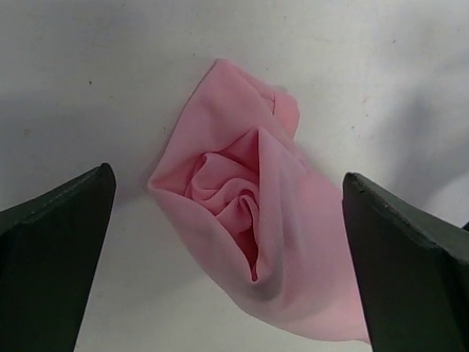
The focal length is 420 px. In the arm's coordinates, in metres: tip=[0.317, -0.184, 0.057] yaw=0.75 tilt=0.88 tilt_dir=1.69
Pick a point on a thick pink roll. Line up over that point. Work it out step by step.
Thick pink roll: pixel (253, 212)
Going straight down, the gripper lands at: (175, 152)
Gap right in the image ≈ 0.022 m
Gap up in the image ≈ -0.023 m
Image right, in the arm's axes = (cos(yaw), sin(yaw)) = (cos(0.75), sin(0.75)) = (0.732, 0.682)
Image up, in the arm's axes = (-sin(yaw), cos(yaw)) = (-0.682, 0.732)
Move = gap right × image right + gap up × image up = 0.022 × (0.732, 0.682) + (-0.023) × (-0.682, 0.732) = (0.032, -0.002) m
New position = tip + move = (0.317, -0.184) + (0.032, -0.002) = (0.349, -0.186) m
Length of the move = √(0.032² + (-0.002)²) = 0.032 m
Lined up before moving (within 0.02 m)? 0.032 ≥ 0.02, so no
